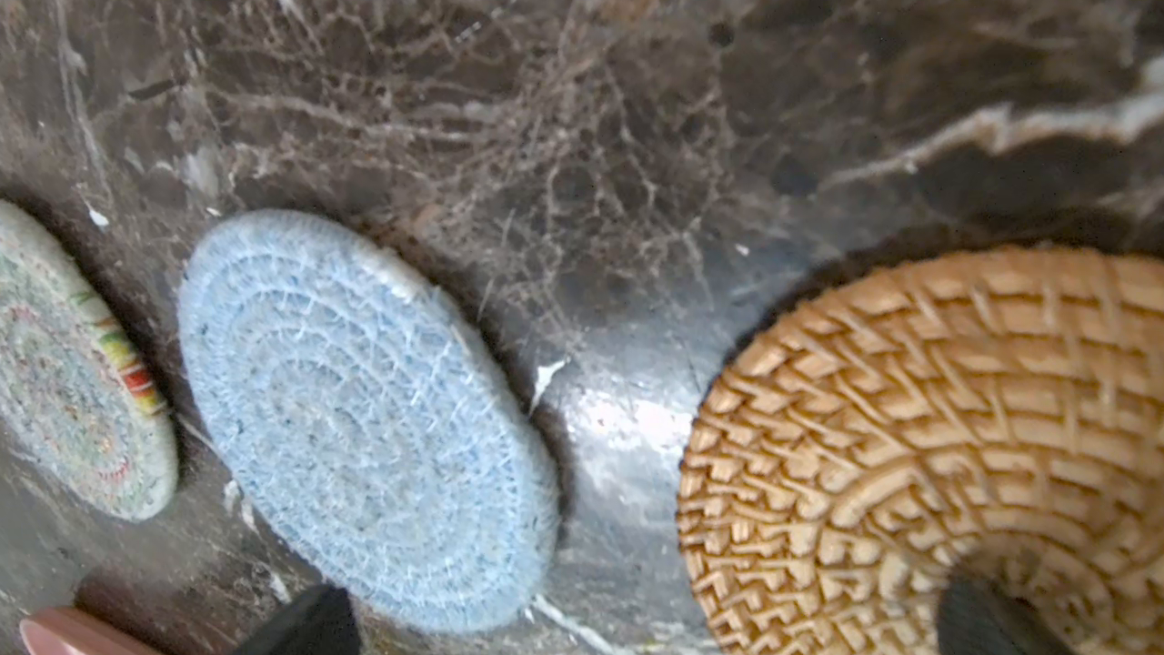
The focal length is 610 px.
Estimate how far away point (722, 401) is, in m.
0.099
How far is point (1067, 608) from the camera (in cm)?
8.7
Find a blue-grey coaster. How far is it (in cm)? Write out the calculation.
Position in the image: (372, 435)
Endpoints: (232, 219), (501, 623)
Size in pixels = √((501 - 232)² + (623 - 219)²) = 485 px
Physical size ≈ 10.3 cm
Distance from the camera = focal length × physical size / size in pixels = 610 × 10.3 / 485 = 13.0 cm
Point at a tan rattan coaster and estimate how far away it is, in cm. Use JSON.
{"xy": [1118, 431], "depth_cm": 7.6}
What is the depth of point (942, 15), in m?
0.072
